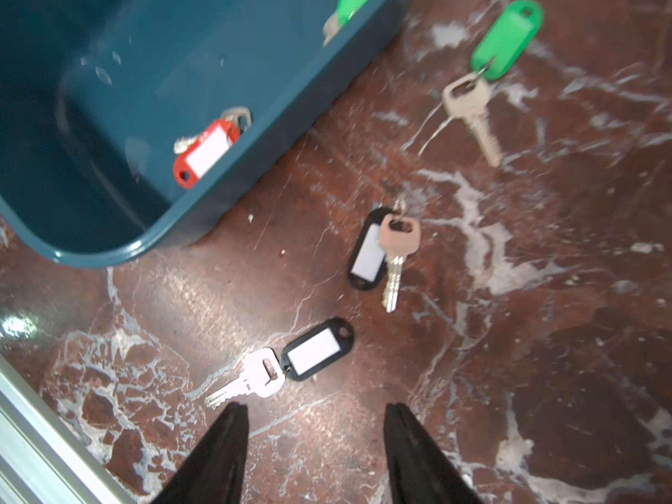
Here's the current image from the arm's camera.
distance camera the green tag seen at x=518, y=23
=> 166 mm
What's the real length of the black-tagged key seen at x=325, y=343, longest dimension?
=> 47 mm
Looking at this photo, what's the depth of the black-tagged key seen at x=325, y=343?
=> 173 mm
